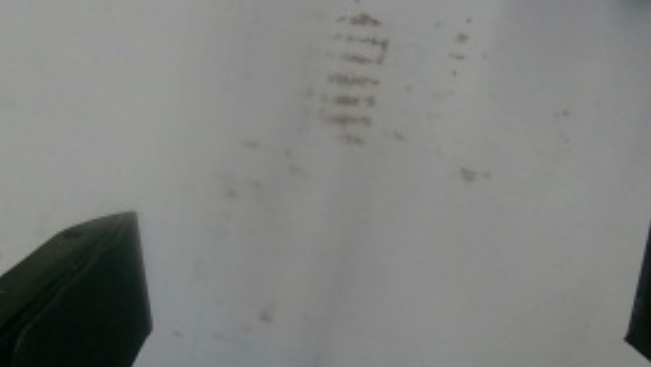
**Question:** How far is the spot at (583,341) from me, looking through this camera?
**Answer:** 29.0 cm

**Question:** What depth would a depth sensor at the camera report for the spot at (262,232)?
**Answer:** 31.5 cm

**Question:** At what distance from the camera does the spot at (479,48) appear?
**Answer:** 29.3 cm

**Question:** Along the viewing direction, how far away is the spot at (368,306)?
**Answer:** 30.7 cm

